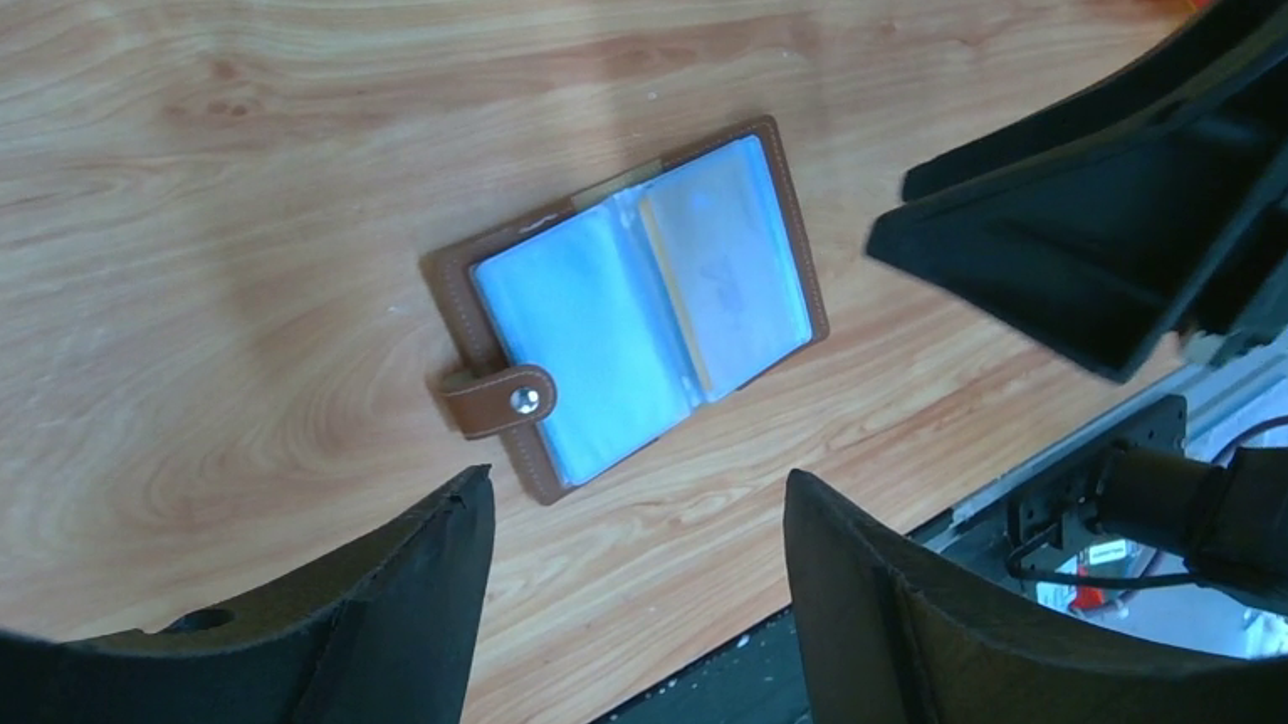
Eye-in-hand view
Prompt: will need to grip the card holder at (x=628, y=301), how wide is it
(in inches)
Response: About 3.9 in, judging by the image.

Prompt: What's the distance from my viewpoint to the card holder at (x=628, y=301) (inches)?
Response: That's 11.0 in.

